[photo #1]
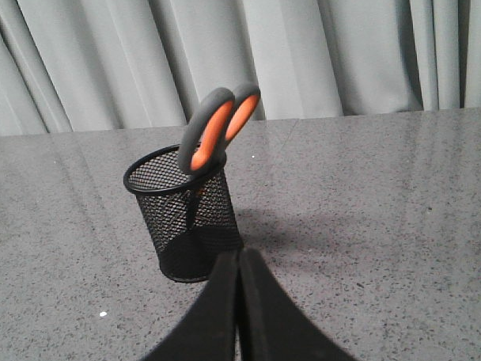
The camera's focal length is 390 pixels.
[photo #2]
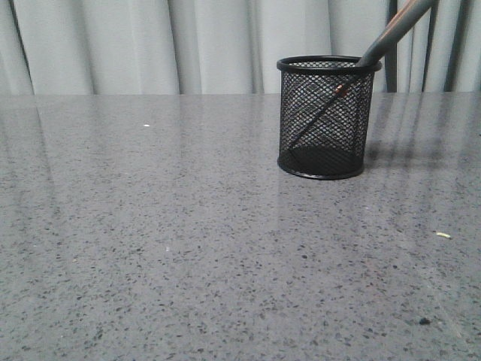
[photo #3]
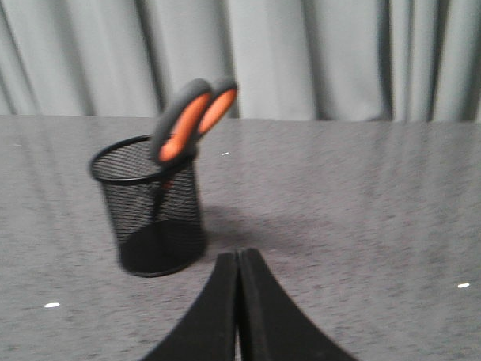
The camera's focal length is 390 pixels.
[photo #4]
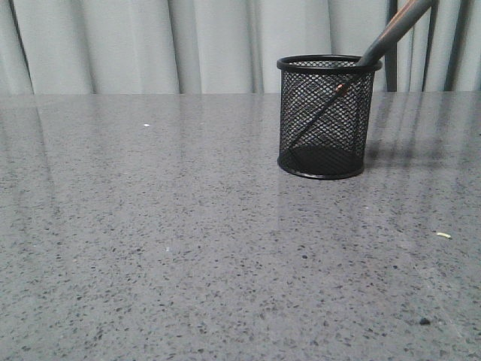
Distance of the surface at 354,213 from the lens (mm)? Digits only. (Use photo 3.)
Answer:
384
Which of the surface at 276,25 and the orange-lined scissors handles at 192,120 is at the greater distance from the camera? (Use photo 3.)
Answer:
surface at 276,25
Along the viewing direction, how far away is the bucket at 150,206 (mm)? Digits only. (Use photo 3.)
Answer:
295
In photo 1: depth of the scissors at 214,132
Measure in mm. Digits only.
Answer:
265
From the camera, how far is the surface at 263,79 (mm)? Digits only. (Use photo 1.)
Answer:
648
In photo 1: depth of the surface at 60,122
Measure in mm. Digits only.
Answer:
822
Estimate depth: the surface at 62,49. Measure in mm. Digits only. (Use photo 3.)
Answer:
713
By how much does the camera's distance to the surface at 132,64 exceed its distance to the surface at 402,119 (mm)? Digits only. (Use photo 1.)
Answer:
140
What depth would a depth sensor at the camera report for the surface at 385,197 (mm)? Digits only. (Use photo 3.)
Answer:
403
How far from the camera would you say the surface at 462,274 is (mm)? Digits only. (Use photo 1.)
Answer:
289
